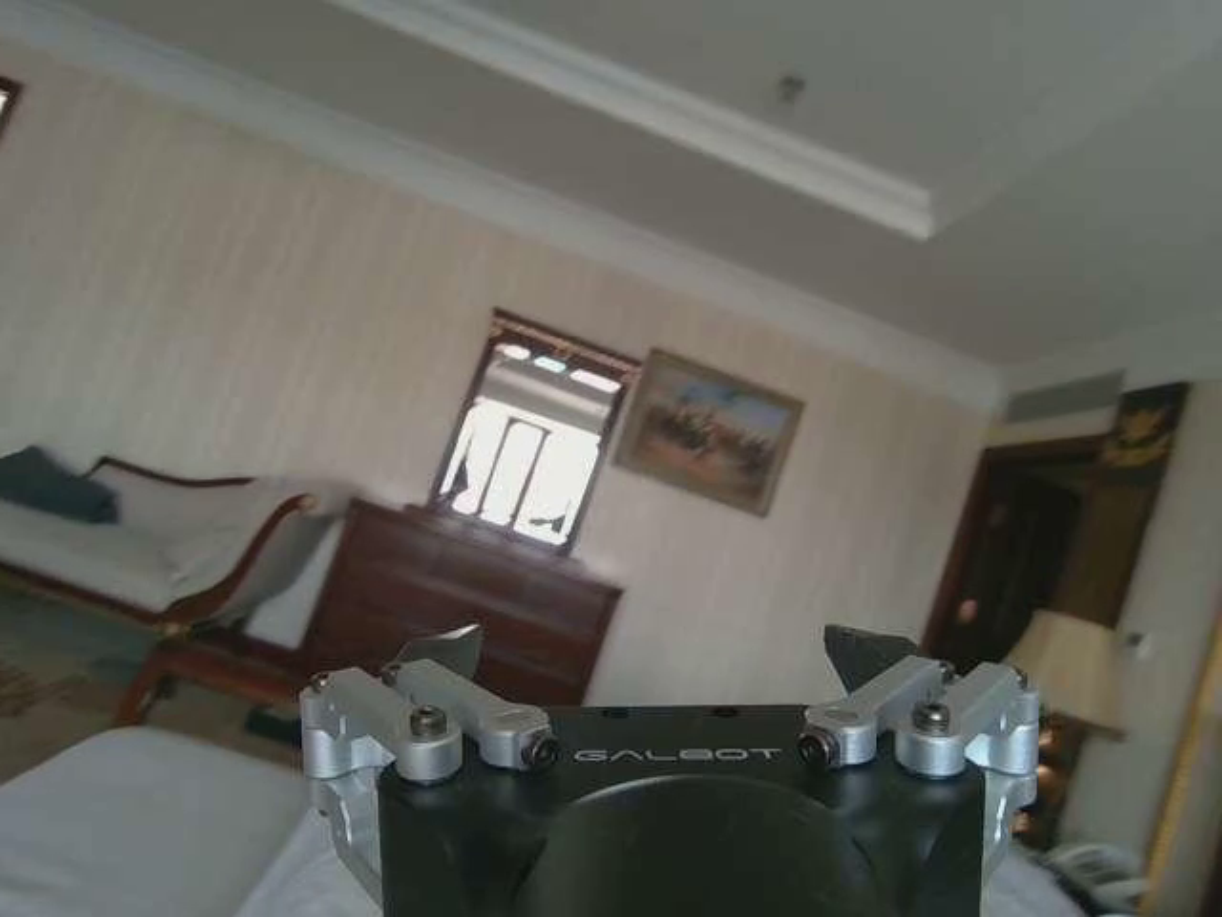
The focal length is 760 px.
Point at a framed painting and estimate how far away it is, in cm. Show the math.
Location: (709, 430)
Opposite edges: (624, 402), (783, 460)
Span in pixels = sqrt((783 - 624)^2 + (460 - 402)^2) = 169 px
True span ≈ 80.4 cm
Distance = focal length * true span / span in pixels = 760 * 80.4 / 169 = 361.6 cm
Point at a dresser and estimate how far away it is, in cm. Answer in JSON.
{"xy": [468, 595], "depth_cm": 294.6}
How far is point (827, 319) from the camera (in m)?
3.620
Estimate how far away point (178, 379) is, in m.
3.288
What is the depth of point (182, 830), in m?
1.118
